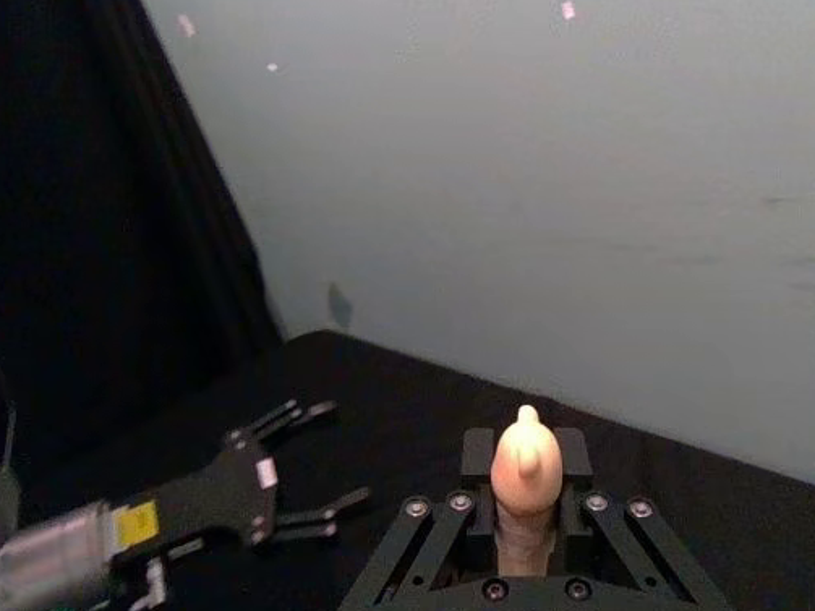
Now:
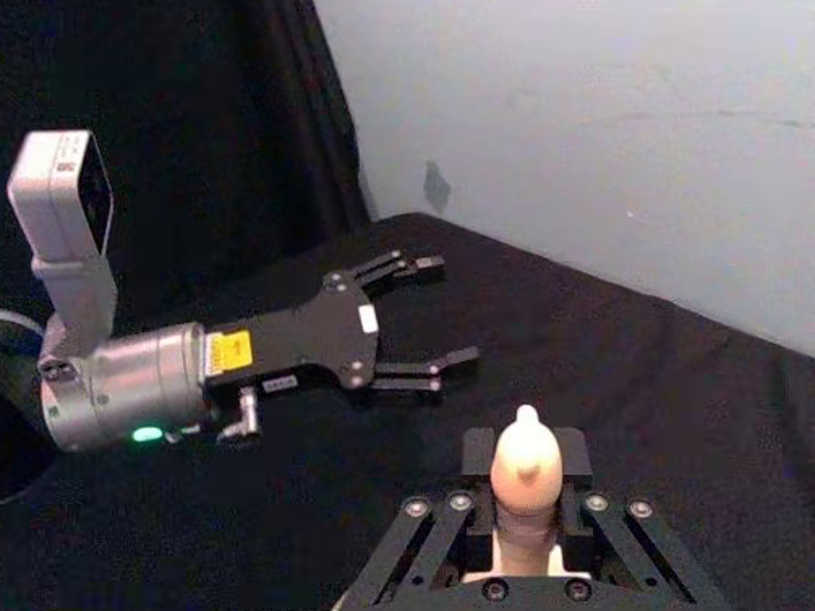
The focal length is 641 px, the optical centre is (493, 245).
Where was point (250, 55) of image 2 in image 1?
[145, 197]
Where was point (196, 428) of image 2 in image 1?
[105, 604]
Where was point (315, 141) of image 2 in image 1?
[216, 272]
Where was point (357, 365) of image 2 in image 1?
[258, 521]
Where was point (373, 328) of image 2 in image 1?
[272, 481]
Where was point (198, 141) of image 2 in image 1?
[96, 286]
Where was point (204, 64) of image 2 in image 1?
[99, 211]
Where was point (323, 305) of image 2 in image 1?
[224, 465]
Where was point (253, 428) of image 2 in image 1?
[161, 599]
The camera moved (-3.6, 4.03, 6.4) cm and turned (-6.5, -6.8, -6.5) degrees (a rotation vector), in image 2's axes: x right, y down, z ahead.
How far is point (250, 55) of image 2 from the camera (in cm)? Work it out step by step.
Match in image 1: (145, 197)
Lens distortion: small
With the camera's turn undone = (145, 197) rotated by (6.5, 6.8, 6.5) degrees = (244, 94)
Parallax in y = 94 - 55 = 39 px
Pixels from centre = 94 - 245 = -151 px
Depth = (focal length × move down - pixels from centre × move ahead) / parallax = (641 × 4.03 - (-151) × 6.4) / 39 = (2583.23 - (-966.4)) / 39 = 3549.63 / 39 = 91.0 cm
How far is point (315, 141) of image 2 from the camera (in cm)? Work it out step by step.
Match in image 1: (216, 272)
Lens distortion: small
With the camera's turn undone = (216, 272) rotated by (6.5, 6.8, 6.5) degrees = (304, 173)
Parallax in y = 173 - 141 = 32 px
Pixels from centre = 173 - 245 = -72 px
Depth = (focal length × move down - pixels from centre × move ahead) / parallax = (641 × 4.03 - (-72) × 6.4) / 32 = (2583.23 - (-460.8)) / 32 = 3044.03 / 32 = 95.1 cm
